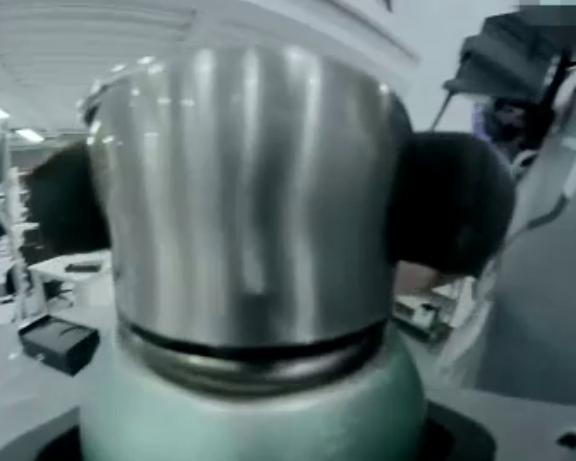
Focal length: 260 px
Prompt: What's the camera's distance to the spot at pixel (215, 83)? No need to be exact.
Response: 10 centimeters

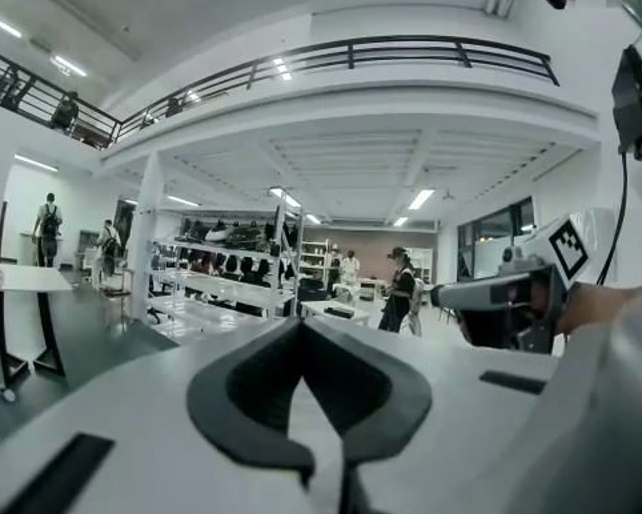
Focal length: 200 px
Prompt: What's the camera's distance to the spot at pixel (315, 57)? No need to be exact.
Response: 166 centimeters

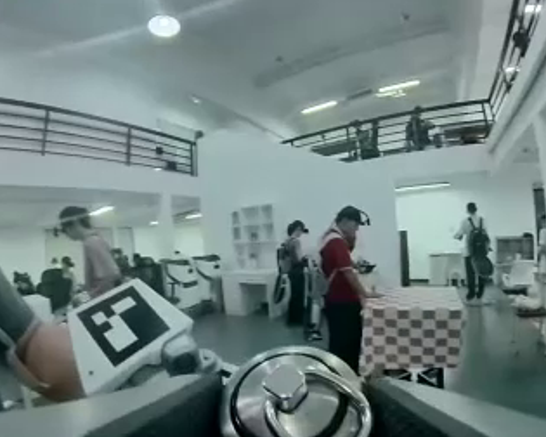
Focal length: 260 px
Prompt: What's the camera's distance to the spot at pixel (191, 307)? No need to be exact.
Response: 436 centimeters

